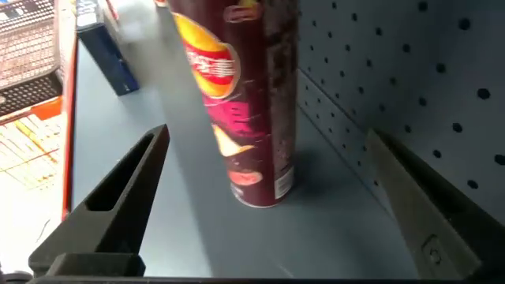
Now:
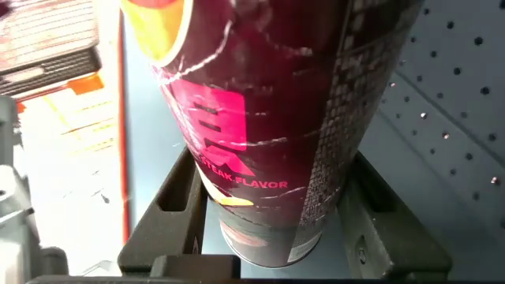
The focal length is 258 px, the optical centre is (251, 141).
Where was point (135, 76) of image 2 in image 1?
[83, 94]
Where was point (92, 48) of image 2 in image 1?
[53, 73]
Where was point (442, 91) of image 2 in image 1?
[322, 77]
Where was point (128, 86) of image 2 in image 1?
[76, 104]
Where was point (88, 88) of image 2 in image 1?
[52, 113]
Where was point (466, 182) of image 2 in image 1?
[354, 153]
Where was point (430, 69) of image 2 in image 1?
[312, 60]
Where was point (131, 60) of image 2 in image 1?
[80, 80]
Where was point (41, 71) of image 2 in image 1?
[3, 99]
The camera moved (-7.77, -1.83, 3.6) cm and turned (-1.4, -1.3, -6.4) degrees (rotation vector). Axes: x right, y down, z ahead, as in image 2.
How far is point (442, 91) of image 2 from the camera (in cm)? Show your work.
Match in image 1: (322, 77)
Lens distortion: small
Without the rotation = (322, 77) rotated by (1.4, 1.3, 6.4) degrees = (336, 79)
Parallax in x = 336 - 442 = -106 px
Pixels from centre = 336 - 251 = 85 px
Depth = (focal length · move right - pixels from centre · move ahead) / parallax = (258 · (-7.77) - 85 · 3.6) / (-106) = (-2004.66 - 306) / (-106) = -2310.66 / (-106) = 21.8 cm
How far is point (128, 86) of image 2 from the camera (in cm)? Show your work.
Match in image 1: (76, 104)
Lens distortion: small
Without the rotation = (76, 104) rotated by (1.4, 1.3, 6.4) degrees = (89, 79)
Parallax in x = 89 - 128 = -39 px
Pixels from centre = 89 - 251 = -162 px
Depth = (focal length · move right - pixels from centre · move ahead) / parallax = (258 · (-7.77) - (-162) · 3.6) / (-39) = (-2004.66 - (-583.2)) / (-39) = -1421.46 / (-39) = 36.4 cm
